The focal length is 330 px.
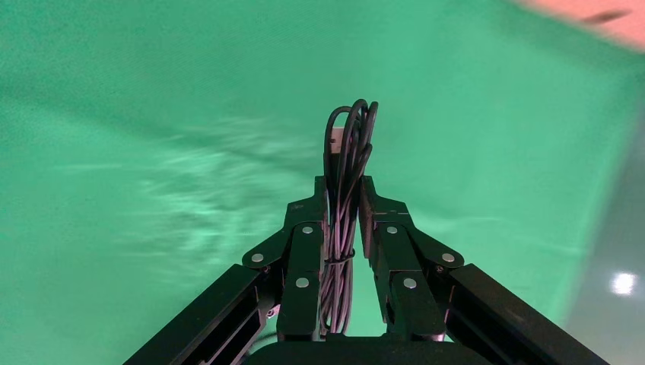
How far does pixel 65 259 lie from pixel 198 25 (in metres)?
0.174

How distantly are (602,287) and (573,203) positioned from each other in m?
0.104

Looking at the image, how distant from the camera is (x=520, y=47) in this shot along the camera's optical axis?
0.269m

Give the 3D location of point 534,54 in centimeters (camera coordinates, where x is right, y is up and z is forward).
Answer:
(17.4, 11.0, 27.3)

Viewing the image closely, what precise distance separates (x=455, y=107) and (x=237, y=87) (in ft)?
0.550

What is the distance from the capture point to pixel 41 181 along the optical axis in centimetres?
20.3

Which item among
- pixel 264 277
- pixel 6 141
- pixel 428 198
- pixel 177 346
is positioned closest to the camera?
pixel 177 346

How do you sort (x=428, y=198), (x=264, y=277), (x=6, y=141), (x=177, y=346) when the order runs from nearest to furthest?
(x=177, y=346), (x=264, y=277), (x=6, y=141), (x=428, y=198)

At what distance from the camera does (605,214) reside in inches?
12.66

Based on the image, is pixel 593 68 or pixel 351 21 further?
pixel 593 68

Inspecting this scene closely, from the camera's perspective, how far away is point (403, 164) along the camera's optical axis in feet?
0.856

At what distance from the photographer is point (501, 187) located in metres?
0.287

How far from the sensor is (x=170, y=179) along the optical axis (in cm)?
22.1

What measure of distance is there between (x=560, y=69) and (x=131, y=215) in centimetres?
35.7

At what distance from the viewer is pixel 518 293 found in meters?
0.312

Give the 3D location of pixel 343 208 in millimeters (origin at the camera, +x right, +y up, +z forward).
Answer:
(8, -10, 144)

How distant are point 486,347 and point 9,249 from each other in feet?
0.874

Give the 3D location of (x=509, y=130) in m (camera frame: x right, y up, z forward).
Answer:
(0.157, 0.047, 0.279)

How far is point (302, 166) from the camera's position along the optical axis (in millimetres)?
241

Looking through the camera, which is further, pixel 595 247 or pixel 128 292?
pixel 595 247

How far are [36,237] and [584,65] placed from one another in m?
0.439

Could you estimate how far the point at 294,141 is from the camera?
237 millimetres

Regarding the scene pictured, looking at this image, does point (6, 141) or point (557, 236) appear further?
point (557, 236)
